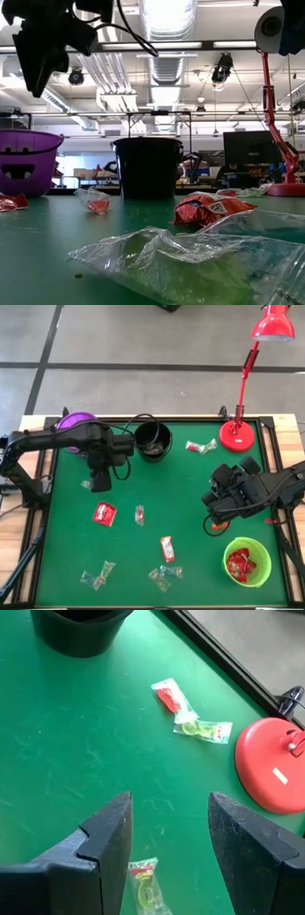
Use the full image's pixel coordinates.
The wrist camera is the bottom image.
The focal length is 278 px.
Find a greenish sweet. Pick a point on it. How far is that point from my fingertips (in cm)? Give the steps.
Where the fingertips would meet: pixel (178, 807), depth ≈ 10.9 cm
Greenish sweet: pixel (145, 883), depth ≈ 30.1 cm
Forward = object depth − fingertip depth = 30.1 − 10.9 = 19.2 cm
Right of the fingertips ≈ -1.7 cm
Down from the fingertips ≈ 11.5 cm
Straight-line distance = √(forward² + right² + down²) = √(19.2² + (-1.7)² + 11.5²) = 22.4 cm
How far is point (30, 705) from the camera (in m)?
0.33
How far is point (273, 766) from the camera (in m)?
0.39
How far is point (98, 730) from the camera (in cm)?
34.5
